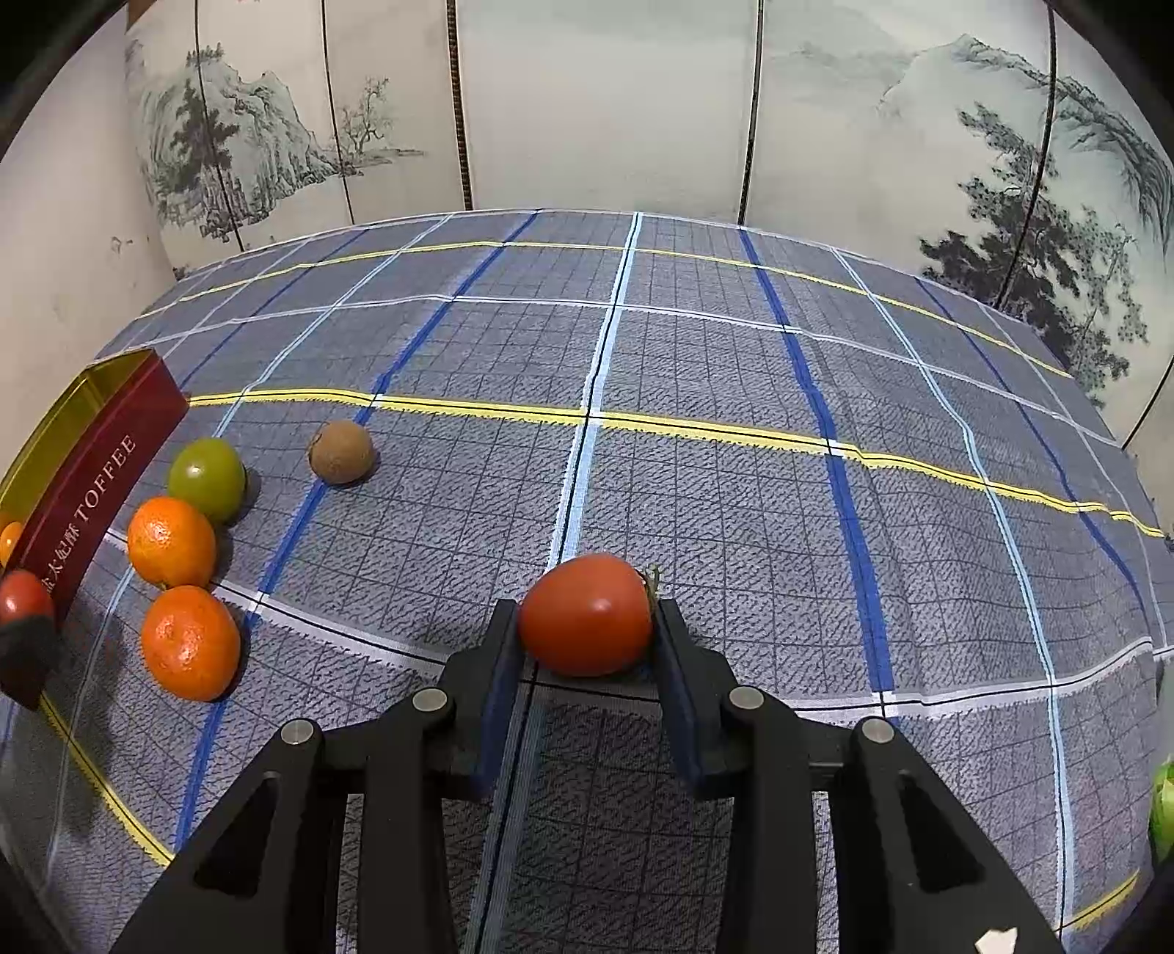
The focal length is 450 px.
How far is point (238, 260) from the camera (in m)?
0.449
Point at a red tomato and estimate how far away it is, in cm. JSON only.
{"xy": [585, 621], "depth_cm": 10.1}
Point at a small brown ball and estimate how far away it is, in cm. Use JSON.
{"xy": [340, 452], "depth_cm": 15.1}
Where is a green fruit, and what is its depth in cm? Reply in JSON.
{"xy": [205, 475], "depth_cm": 13.2}
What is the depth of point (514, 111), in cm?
55.1
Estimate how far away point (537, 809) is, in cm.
9.5
